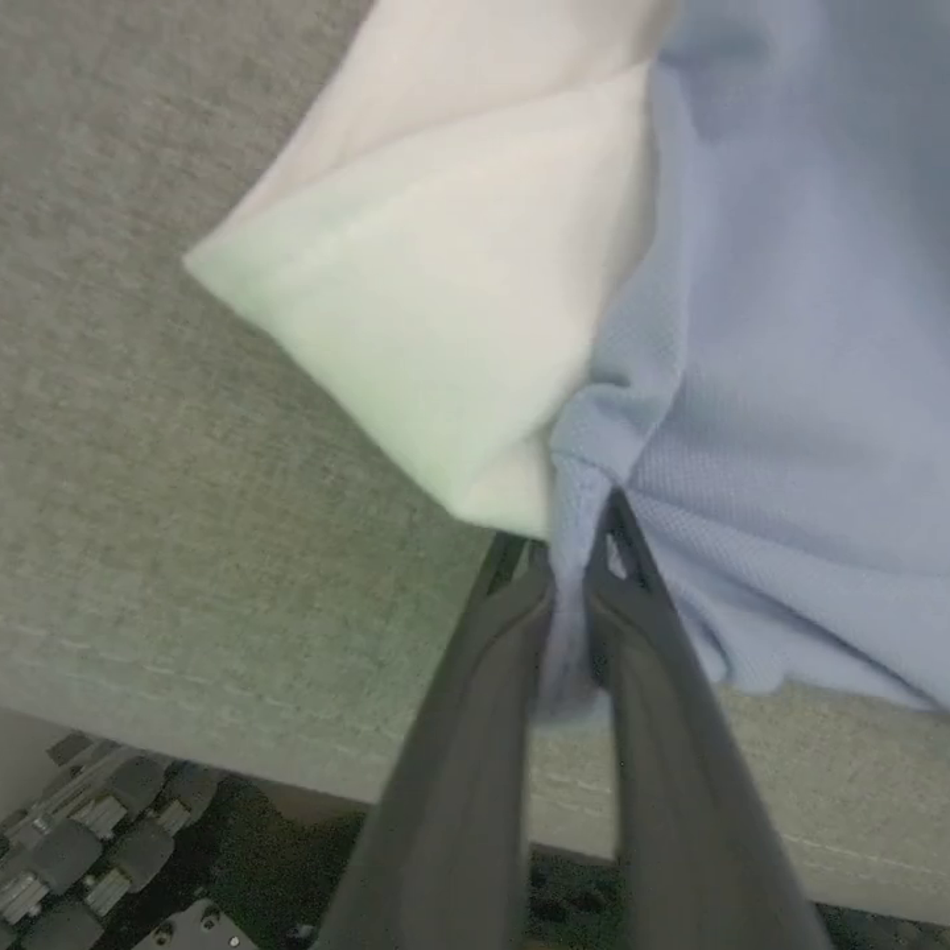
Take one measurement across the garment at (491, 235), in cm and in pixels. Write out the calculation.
Physical size ≈ 5.3 cm
Edges: (276, 161), (619, 279)
Size in the image = √((619 - 276)² + (279 - 161)²) = 363 px
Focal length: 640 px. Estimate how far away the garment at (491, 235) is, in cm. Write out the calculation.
Depth = focal length × physical size / size in the image = 640 × 5.3 / 363 = 9.3 cm
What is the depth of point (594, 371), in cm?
9.9
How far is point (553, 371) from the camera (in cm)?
9.7
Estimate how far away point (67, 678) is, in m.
0.101
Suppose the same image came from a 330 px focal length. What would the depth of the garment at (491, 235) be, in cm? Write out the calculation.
Depth = focal length × physical size / size in the image = 330 × 5.3 / 363 = 4.8 cm
